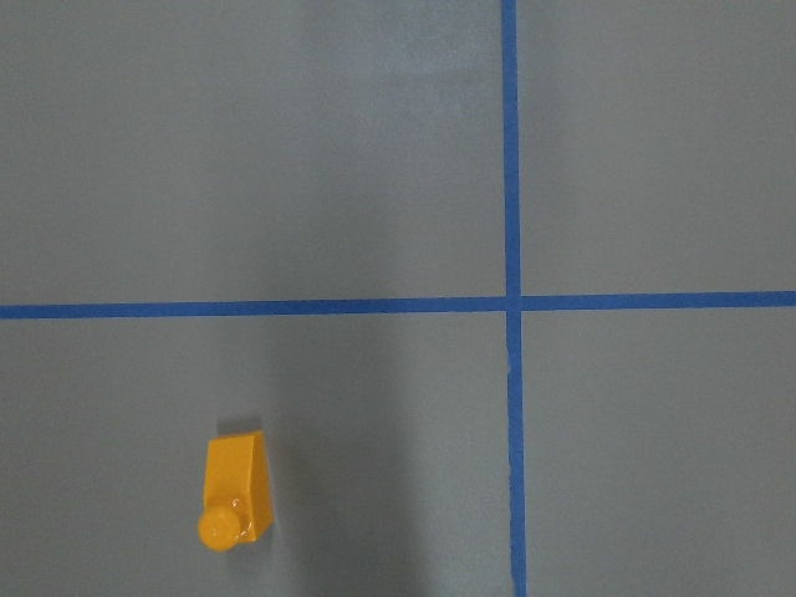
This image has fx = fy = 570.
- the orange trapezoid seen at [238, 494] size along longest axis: 2.7 inches
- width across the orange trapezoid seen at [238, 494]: 1.7 inches
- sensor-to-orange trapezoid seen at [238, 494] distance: 14.2 inches
